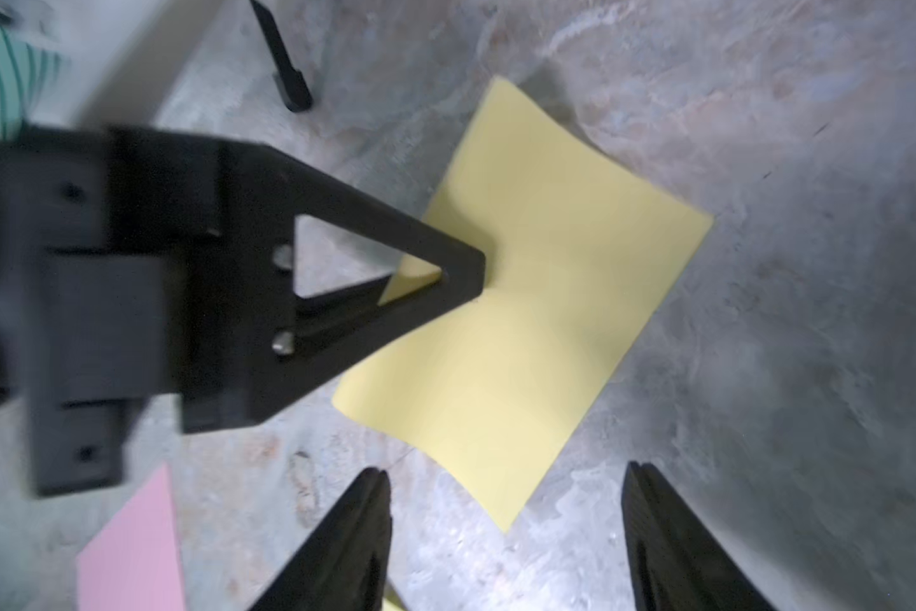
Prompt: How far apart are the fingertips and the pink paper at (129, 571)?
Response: About 11.5 inches.

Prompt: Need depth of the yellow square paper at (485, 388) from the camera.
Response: About 6.0 inches.

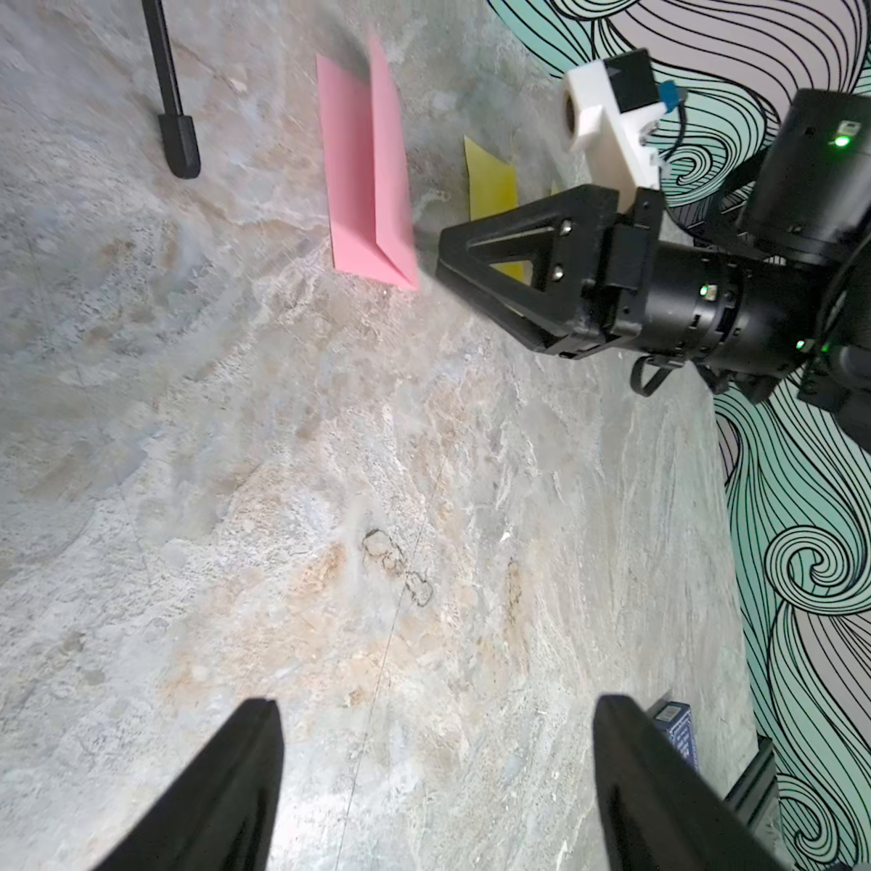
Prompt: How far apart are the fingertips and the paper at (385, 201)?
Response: About 10.4 inches.

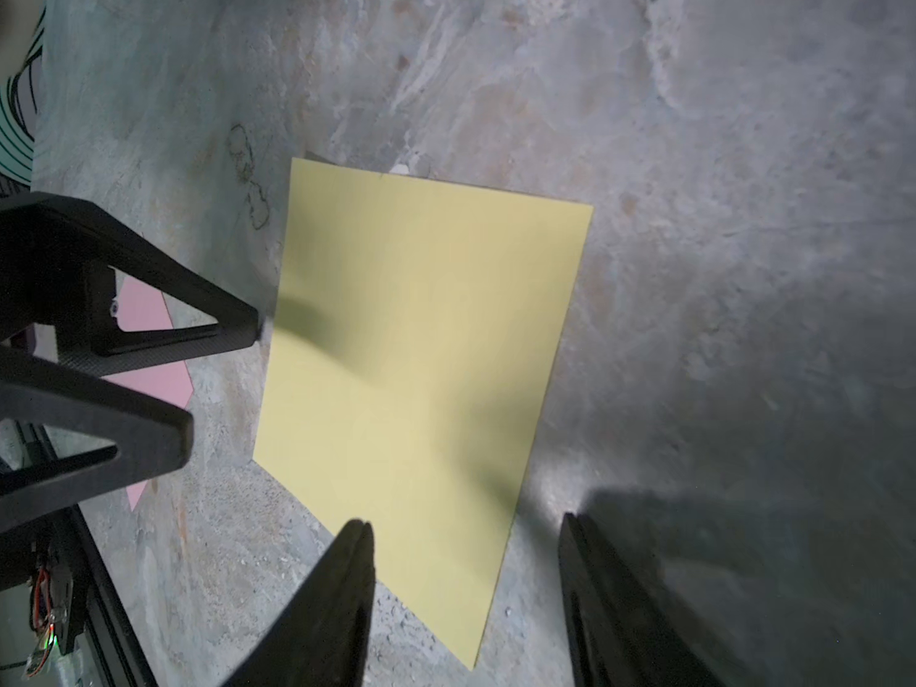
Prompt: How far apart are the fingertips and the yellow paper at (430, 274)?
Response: About 2.6 inches.

